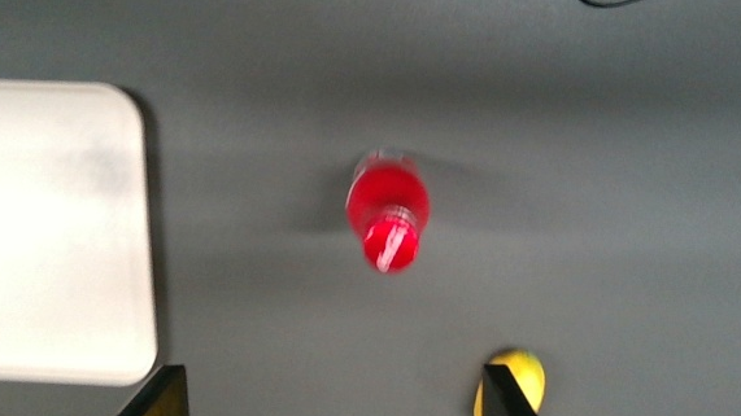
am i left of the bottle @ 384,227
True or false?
true
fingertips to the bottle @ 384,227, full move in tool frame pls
2.1 centimetres to the right, then 3.1 centimetres up, then 8.4 centimetres forward
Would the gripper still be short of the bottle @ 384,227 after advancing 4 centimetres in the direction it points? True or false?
true
